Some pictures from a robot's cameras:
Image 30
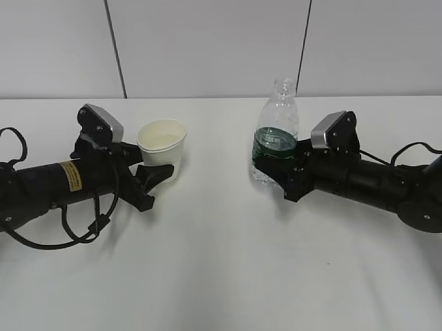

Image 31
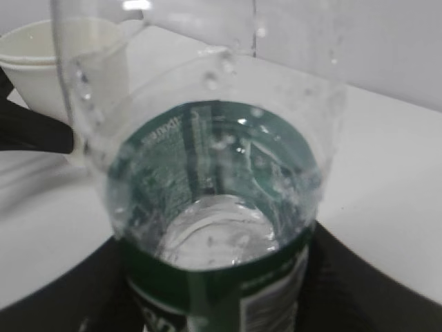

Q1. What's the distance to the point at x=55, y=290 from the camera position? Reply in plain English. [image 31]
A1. The point at x=55, y=290 lies at roughly 7.1 centimetres from the camera.

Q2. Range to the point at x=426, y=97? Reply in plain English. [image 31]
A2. The point at x=426, y=97 lies at roughly 35.2 centimetres from the camera.

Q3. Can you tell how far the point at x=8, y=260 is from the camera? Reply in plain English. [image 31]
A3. Measured from the camera, the point at x=8, y=260 is 22.9 centimetres away.

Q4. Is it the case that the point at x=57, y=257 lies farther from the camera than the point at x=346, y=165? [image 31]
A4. No.

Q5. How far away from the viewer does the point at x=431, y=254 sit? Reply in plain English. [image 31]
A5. The distance between the lens and the point at x=431, y=254 is 20.1 centimetres.

